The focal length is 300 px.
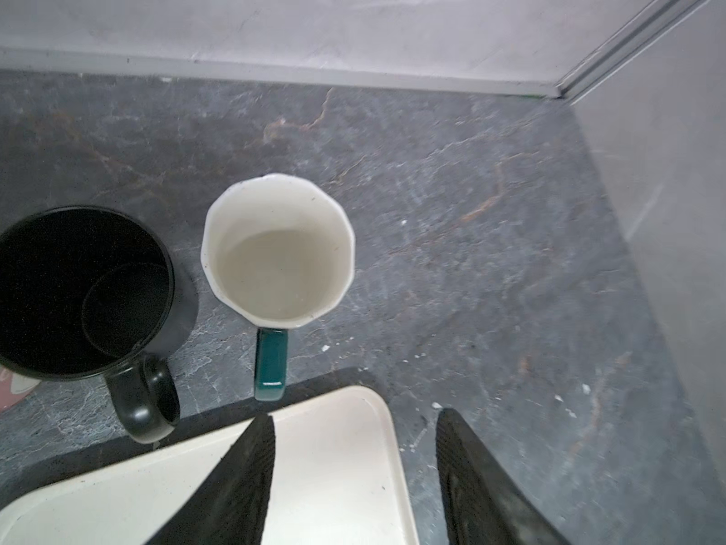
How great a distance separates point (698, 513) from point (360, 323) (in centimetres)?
48.4

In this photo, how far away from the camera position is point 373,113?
355mm

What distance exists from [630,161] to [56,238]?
2.277ft

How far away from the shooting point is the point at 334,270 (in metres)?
0.190

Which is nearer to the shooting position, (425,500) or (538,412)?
(425,500)

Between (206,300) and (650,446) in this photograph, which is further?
(650,446)

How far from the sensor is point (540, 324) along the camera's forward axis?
14.67 inches

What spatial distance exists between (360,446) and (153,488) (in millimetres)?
152

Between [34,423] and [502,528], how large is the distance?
286 millimetres

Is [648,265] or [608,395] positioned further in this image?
[648,265]

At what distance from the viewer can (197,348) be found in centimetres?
24.3

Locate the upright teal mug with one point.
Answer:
[277, 250]

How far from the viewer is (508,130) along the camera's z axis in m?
0.432

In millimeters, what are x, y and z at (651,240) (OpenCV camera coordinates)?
(453, -48, 486)

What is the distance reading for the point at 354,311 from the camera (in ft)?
0.969

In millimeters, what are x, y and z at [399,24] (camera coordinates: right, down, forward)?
(41, -260, 331)

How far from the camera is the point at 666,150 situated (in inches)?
17.68

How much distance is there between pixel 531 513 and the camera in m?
0.056
